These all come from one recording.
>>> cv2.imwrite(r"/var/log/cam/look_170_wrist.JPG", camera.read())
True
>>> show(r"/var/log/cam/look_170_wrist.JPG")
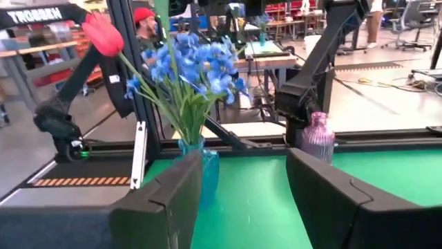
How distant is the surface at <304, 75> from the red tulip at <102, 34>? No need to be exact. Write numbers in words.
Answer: thirty-nine centimetres
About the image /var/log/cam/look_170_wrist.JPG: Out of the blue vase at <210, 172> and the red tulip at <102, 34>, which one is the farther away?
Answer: the blue vase
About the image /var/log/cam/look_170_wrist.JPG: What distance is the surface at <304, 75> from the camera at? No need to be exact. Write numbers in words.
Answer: forty-nine centimetres
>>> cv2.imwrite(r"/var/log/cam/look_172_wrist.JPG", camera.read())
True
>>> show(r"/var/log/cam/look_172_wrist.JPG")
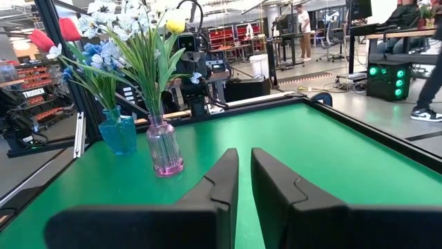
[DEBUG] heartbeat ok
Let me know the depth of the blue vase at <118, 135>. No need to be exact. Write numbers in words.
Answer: fifty-seven centimetres
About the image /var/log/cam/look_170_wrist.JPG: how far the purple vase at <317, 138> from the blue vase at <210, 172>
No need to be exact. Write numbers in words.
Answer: twenty-one centimetres
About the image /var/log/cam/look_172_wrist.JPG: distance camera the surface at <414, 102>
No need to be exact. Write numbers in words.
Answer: two hundred seventy-one centimetres
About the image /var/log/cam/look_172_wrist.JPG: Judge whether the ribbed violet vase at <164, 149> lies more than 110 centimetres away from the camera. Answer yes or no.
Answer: no
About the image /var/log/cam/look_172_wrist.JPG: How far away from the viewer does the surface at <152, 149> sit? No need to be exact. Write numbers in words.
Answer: forty-six centimetres
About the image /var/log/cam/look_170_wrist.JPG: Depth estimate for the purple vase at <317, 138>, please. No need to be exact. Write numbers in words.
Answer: forty-two centimetres
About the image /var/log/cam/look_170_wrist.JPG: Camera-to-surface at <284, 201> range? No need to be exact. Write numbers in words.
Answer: forty centimetres
